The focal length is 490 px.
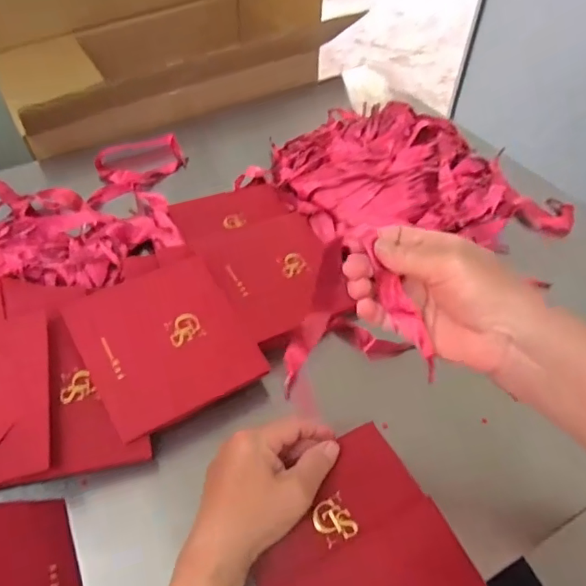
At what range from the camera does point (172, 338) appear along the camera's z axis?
42.4 centimetres

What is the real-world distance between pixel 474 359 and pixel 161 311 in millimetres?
268

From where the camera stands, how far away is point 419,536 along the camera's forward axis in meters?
0.35

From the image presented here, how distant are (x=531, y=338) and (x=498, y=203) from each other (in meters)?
0.35

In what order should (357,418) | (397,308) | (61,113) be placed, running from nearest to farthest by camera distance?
1. (397,308)
2. (357,418)
3. (61,113)

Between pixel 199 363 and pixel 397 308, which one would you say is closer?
pixel 397 308

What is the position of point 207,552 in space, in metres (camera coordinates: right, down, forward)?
(-0.052, 0.157, 0.285)

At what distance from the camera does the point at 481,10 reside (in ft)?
7.24

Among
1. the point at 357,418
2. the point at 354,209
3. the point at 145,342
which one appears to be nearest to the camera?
the point at 145,342

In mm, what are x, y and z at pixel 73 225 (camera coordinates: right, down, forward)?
(-255, -77, 559)

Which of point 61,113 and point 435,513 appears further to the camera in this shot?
point 61,113

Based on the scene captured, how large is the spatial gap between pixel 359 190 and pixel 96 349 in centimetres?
34.0

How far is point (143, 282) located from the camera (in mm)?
456

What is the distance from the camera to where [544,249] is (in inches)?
25.80

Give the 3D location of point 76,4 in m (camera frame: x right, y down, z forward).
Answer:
(-0.508, -0.669, 1.154)

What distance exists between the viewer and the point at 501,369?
0.31m

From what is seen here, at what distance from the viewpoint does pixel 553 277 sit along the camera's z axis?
647mm

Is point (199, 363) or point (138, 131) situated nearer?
point (199, 363)

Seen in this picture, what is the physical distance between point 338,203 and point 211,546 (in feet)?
1.33

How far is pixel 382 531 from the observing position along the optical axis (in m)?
0.35

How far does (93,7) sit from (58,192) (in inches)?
31.50

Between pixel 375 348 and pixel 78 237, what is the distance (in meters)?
0.35

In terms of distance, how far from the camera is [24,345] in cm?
39.8
